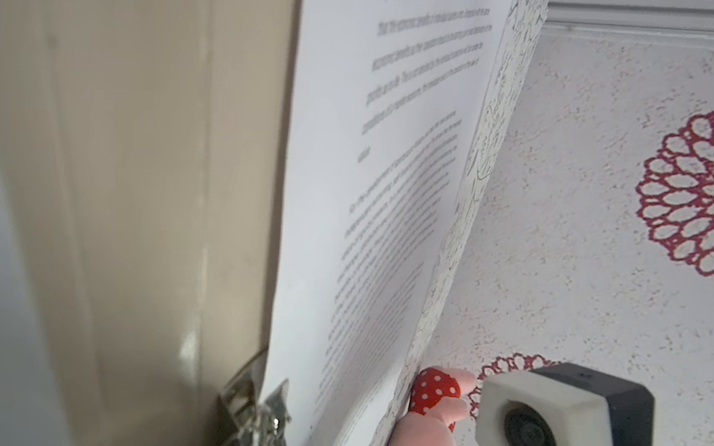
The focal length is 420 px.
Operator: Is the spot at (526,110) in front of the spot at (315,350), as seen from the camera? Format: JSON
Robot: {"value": false}
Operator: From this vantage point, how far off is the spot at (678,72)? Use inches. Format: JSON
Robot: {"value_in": 26.2}
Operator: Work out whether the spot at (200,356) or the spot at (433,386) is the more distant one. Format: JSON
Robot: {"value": "spot at (433,386)"}
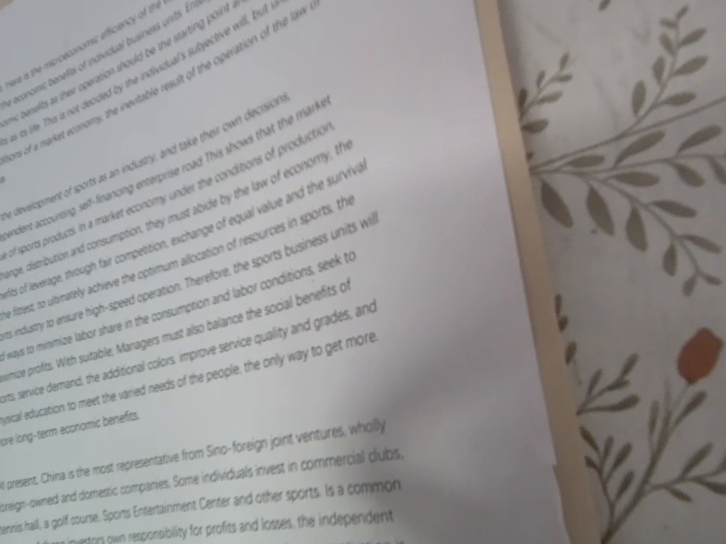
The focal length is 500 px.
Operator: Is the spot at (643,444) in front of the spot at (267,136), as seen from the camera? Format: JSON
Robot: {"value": true}
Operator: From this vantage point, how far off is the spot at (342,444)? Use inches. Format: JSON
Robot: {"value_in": 4.8}
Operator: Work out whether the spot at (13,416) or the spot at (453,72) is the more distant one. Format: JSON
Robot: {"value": "spot at (13,416)"}
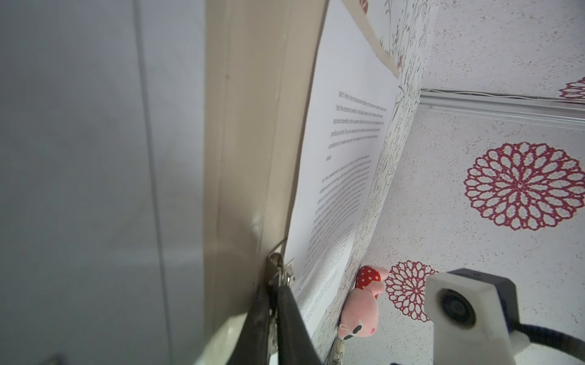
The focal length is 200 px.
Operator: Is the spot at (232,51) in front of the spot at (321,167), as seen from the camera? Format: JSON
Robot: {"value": true}
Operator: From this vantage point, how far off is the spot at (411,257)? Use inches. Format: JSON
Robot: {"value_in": 25.1}
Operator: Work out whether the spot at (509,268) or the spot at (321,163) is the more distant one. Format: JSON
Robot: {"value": "spot at (509,268)"}
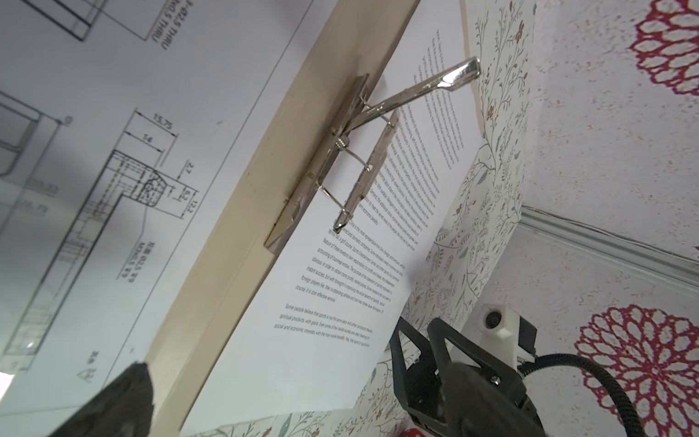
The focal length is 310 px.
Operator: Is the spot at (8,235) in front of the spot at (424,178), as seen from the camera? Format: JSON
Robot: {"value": true}
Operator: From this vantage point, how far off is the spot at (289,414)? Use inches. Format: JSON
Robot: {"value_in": 9.9}
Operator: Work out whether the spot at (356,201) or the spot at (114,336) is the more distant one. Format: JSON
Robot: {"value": "spot at (356,201)"}
